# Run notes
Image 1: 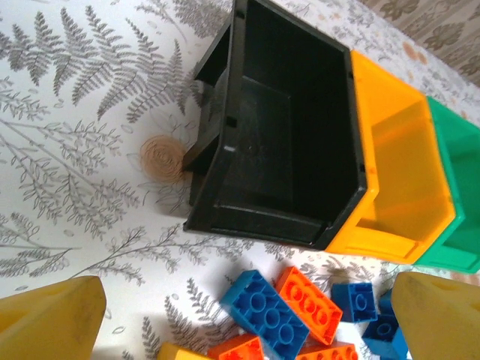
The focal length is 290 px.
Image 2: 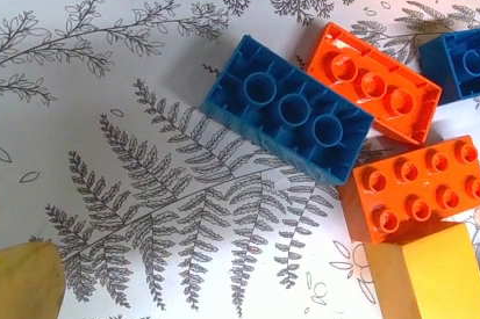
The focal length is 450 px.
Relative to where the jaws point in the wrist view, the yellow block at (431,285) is 2.7 inches down.
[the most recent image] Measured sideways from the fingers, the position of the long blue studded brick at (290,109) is 0.2 inches right.
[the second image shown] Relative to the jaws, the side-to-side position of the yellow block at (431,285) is 2.3 inches right.
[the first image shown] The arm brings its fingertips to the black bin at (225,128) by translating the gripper 0.5 inches left, 1.0 inches up and 3.7 inches forward.
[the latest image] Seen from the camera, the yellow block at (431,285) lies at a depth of 6.8 inches.
